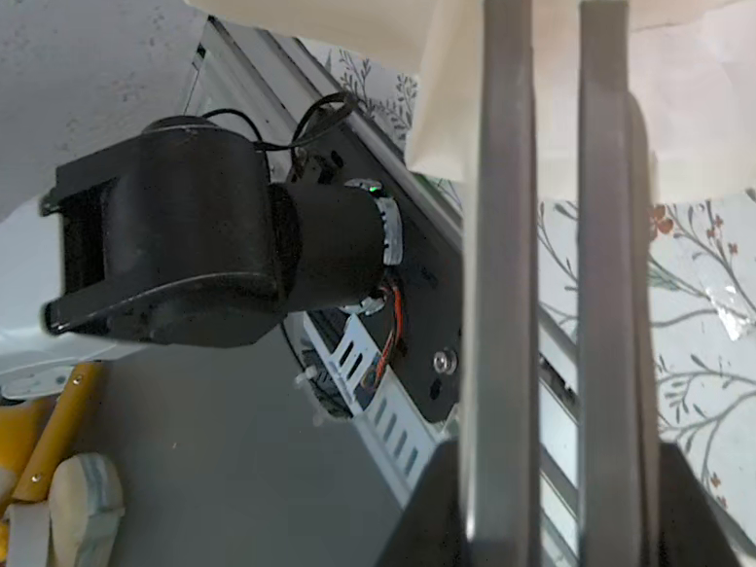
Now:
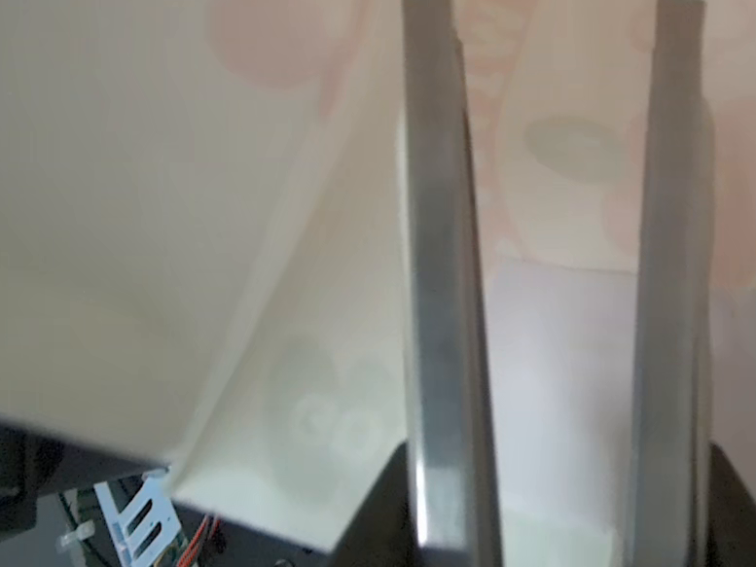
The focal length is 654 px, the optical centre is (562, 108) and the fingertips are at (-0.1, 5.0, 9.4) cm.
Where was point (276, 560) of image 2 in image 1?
[443, 347]
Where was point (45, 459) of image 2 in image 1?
[287, 275]
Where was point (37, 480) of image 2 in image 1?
[284, 291]
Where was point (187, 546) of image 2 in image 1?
[381, 356]
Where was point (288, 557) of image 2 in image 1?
[450, 345]
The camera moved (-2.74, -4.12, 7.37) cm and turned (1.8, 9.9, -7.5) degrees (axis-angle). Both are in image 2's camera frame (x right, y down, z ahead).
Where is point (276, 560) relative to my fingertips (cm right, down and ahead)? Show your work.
In image 1: (443, 347)
Lens distortion: small
Corrected for the turn = (443, 347) rotated by (-1.8, -9.9, 7.5) degrees = (285, 357)
Parallax in y = 357 - 560 = -203 px
Pixels from centre = 357 - 108 = 249 px
Depth = (focal length × move down - pixels from centre × move ahead) / parallax = (654 × (-4.12) - 249 × 7.37) / (-203) = (-2694.48 - 1835.13) / (-203) = -4529.61 / (-203) = 22.3 cm
Right of the camera ≈ -9.8 cm
Down from the camera ≈ 14.5 cm
Offset = (right, down, depth) - fingertips = (-9.8, 14.5, 22.3) - (-0.1, 5.0, 9.4) = (-9.7, 9.5, 12.9) cm
Between the fingers? no
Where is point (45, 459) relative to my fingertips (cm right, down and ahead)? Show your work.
In image 1: (287, 275)
Lens distortion: small
Corrected for the turn = (287, 275) rotated by (-1.8, -9.9, 7.5) degrees = (115, 265)
Parallax in y = 265 - 459 = -194 px
Pixels from centre = 265 - 108 = 157 px
Depth = (focal length × move down - pixels from centre × move ahead) / parallax = (654 × (-4.12) - 157 × 7.37) / (-194) = (-2694.48 - 1157.09) / (-194) = -3851.57 / (-194) = 19.9 cm
Right of the camera ≈ -15.8 cm
Down from the camera ≈ 10.1 cm
Offset = (right, down, depth) - fingertips = (-15.8, 10.1, 19.9) - (-0.1, 5.0, 9.4) = (-15.7, 5.1, 10.5) cm
Between the fingers? no
